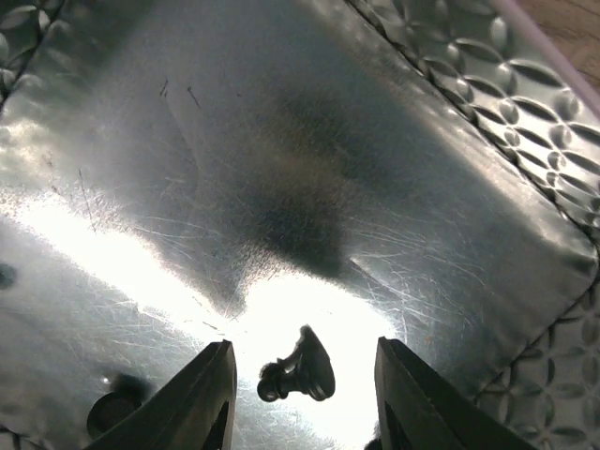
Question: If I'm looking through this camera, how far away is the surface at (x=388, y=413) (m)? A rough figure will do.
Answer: 0.08 metres

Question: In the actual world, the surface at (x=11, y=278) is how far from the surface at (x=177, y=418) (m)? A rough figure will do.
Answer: 0.09 metres

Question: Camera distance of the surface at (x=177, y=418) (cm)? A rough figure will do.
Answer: 6 centimetres

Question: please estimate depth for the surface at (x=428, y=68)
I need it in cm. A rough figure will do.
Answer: 9 centimetres

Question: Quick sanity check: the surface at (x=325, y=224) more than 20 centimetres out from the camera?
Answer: No

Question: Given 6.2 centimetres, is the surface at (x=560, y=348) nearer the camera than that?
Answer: No

